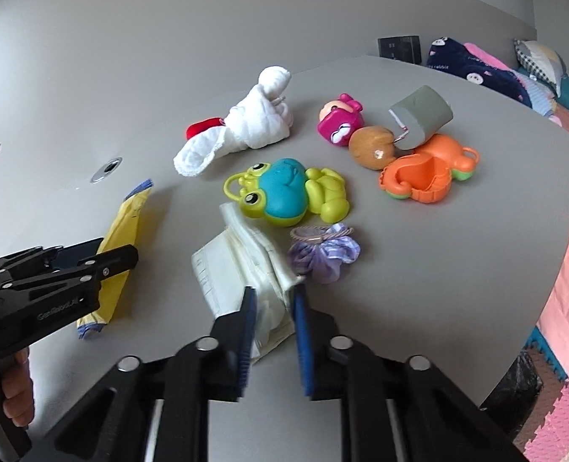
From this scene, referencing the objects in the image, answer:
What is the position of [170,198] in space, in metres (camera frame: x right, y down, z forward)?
(-0.106, -0.031, 0.226)

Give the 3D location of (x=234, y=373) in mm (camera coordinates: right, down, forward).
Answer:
(-14, 42, 68)

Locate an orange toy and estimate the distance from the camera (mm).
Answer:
(426,177), 150 mm

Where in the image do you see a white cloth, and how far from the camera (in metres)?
(257, 122), 0.218 metres

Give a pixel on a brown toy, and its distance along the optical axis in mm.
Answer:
[373, 148], 171 mm

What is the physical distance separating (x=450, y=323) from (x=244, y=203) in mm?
135

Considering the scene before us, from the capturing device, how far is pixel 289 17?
357mm

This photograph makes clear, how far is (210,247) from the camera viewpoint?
14.5 centimetres

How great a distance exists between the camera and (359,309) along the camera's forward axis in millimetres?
122

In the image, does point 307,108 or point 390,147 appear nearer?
point 390,147

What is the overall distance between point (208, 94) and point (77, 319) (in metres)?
0.40

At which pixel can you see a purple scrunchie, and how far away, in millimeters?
(324,253), 133 millimeters

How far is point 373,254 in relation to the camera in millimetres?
142

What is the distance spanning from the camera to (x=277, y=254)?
0.402ft

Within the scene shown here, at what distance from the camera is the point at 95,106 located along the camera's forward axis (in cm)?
29.6

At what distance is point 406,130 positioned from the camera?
151mm

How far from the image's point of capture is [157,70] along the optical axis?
31.9cm

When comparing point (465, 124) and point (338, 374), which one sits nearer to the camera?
point (338, 374)

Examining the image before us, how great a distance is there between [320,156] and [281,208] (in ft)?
0.29

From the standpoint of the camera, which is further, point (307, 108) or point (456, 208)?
point (307, 108)

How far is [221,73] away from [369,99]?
254 millimetres

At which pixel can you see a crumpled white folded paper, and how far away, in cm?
(227, 266), 13.2 cm
